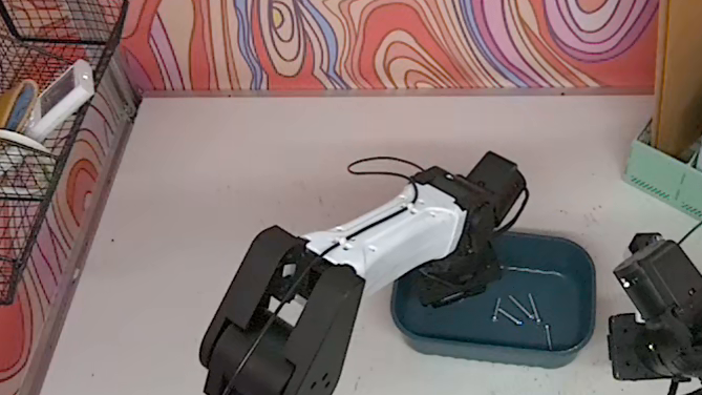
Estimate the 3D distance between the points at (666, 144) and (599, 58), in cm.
22.6
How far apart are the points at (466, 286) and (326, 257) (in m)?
0.336
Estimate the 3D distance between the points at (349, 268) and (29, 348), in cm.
65.1
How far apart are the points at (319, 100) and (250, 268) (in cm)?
71.4
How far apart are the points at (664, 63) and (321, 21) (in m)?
0.521
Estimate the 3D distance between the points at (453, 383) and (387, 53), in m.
0.534
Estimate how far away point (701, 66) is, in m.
1.044
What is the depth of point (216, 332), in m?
0.575
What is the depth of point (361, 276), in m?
0.570
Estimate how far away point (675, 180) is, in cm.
104.6
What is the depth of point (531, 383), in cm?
92.8
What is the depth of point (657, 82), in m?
0.979
